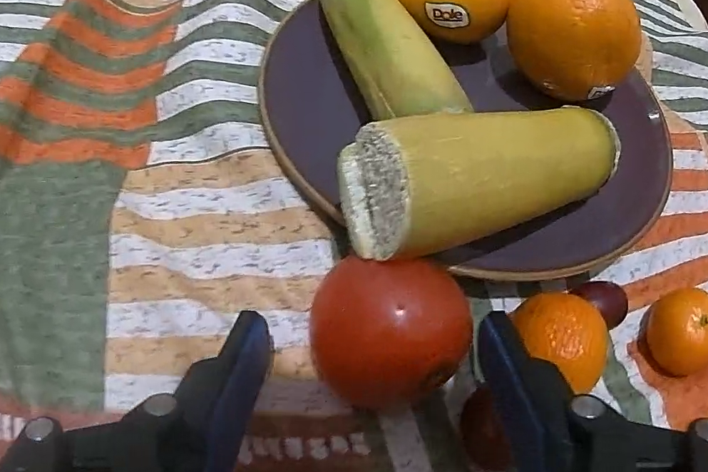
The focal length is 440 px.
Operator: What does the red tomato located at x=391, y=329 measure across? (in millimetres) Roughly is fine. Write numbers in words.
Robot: Forty-three millimetres.
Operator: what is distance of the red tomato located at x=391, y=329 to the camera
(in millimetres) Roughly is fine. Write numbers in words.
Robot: One hundred four millimetres.
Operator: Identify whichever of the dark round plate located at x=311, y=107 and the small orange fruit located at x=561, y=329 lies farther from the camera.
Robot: The dark round plate.
